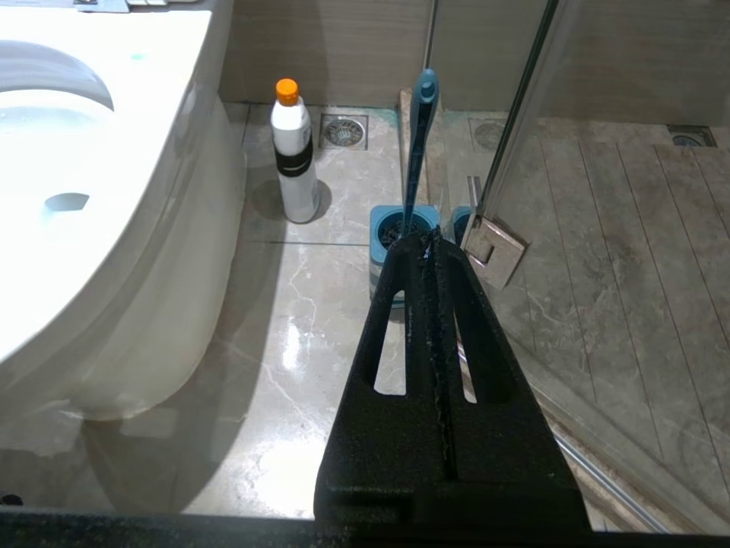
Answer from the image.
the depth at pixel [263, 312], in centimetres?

About 77 cm.

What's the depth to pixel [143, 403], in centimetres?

About 66 cm.

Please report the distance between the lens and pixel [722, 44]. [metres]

About 0.26 m.

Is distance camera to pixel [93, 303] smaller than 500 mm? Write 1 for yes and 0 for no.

1

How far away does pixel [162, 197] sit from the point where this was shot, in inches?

About 17 in.

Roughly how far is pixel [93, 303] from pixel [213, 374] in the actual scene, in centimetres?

About 36 cm.

